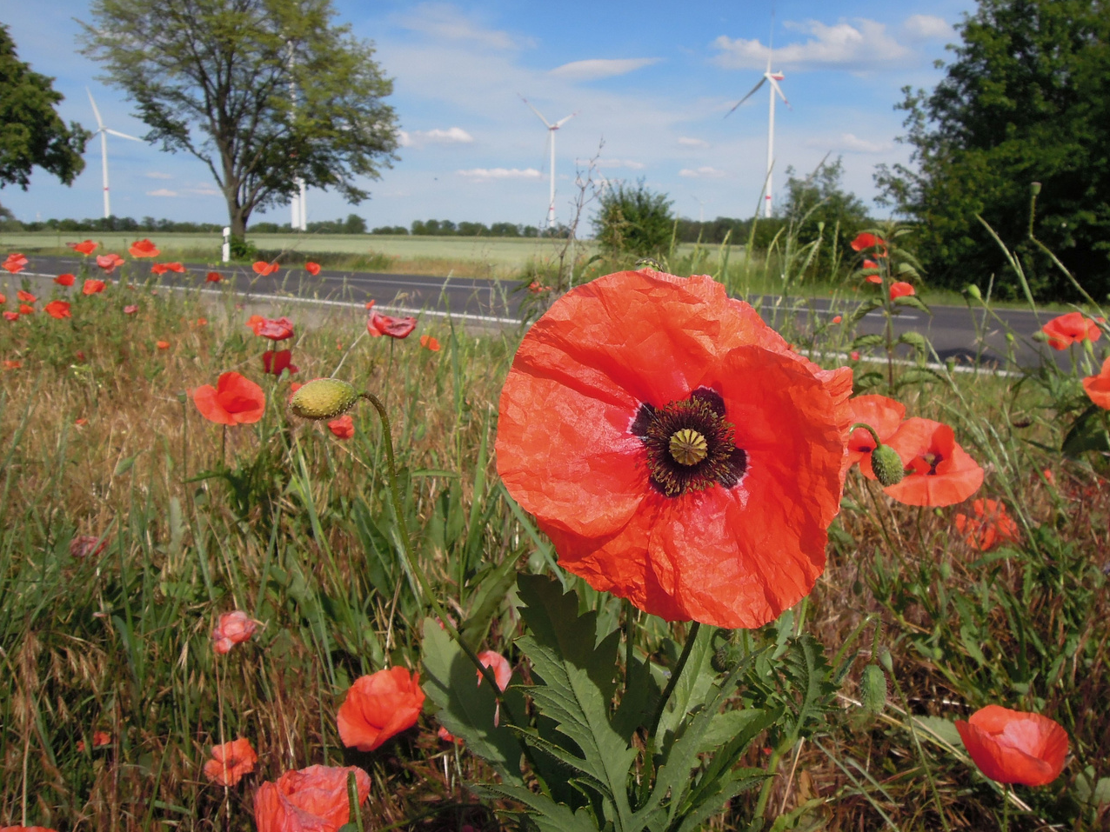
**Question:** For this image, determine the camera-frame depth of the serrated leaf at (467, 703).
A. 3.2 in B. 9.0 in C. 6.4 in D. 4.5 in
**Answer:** B

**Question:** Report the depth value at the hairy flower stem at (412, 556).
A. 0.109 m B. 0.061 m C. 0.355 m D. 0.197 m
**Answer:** D

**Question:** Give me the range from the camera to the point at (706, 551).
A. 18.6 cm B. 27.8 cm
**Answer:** A

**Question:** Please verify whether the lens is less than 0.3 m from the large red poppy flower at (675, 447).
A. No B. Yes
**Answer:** B

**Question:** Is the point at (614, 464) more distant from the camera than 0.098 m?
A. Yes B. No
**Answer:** A

